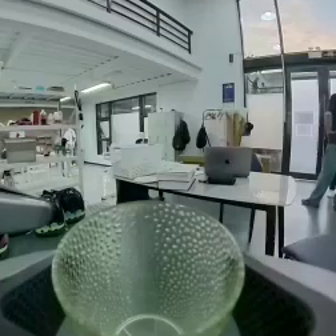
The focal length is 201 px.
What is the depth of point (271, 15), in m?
3.72
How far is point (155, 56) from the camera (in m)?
3.69
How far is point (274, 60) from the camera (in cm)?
389.4
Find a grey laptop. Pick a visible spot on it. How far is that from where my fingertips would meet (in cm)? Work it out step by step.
Where the fingertips would meet: at (136, 252), depth ~ 10.7 cm
Grey laptop: at (226, 164), depth ~ 125.6 cm
Ahead = object depth - fingertip depth = 125.6 - 10.7 = 114.9 cm
Right of the fingertips ~ 50.0 cm
Down from the fingertips ~ -0.6 cm
Straight-line distance = sqrt(ahead**2 + right**2 + down**2) = sqrt(114.9**2 + 50.0**2 + (-0.6)**2) = 125.3 cm
